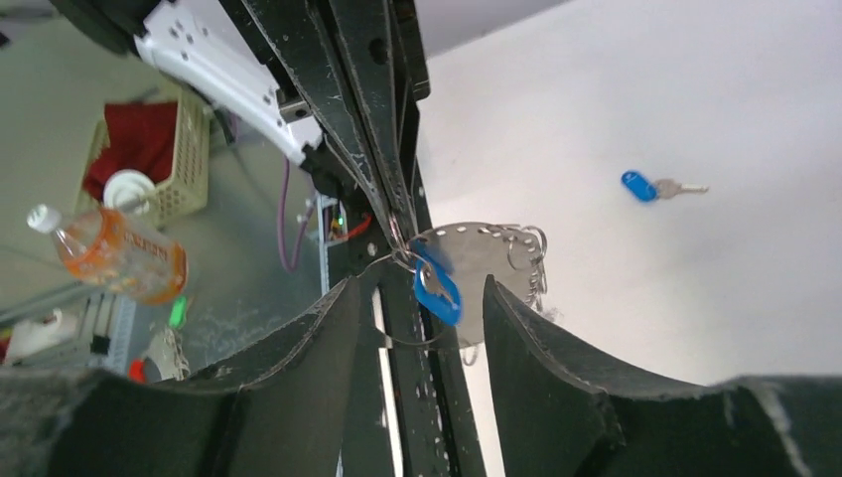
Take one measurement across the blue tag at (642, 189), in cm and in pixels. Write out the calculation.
True size ≈ 4.7 cm
Edges: (625, 172), (653, 200)
Size in pixels = √((653 − 625)² + (200 − 172)²) = 40 px
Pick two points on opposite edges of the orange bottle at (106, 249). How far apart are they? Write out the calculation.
True size ≈ 10.0 cm
Edges: (94, 284), (120, 212)
Size in pixels = √((120 − 94)² + (284 − 212)²) = 77 px
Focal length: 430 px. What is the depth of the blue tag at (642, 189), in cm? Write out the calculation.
Depth = focal length × true size / size in pixels = 430 × 4.7 / 40 = 50.5 cm
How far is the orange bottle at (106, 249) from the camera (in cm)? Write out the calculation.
Depth = focal length × true size / size in pixels = 430 × 10.0 / 77 = 55.8 cm
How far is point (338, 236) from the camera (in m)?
0.605
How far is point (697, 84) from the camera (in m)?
0.537
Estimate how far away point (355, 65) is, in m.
0.163
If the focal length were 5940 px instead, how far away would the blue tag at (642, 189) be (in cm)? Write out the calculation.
Depth = focal length × true size / size in pixels = 5940 × 4.7 / 40 = 698.0 cm
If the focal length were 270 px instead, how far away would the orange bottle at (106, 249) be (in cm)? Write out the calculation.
Depth = focal length × true size / size in pixels = 270 × 10.0 / 77 = 35.1 cm
